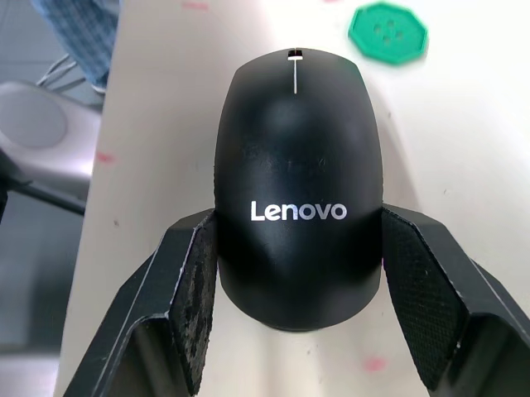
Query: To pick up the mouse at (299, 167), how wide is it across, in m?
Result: 0.051 m or so.
